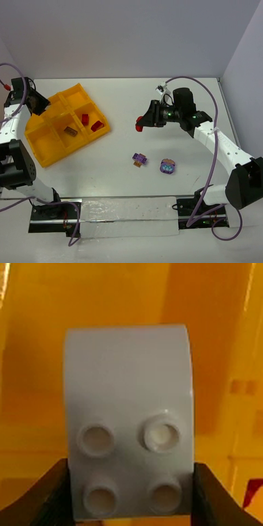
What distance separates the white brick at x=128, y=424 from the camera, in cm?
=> 13.2
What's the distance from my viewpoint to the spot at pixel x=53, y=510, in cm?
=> 11.0
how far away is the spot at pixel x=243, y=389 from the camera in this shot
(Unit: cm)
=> 24.5
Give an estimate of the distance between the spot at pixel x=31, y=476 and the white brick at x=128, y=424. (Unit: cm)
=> 9.5
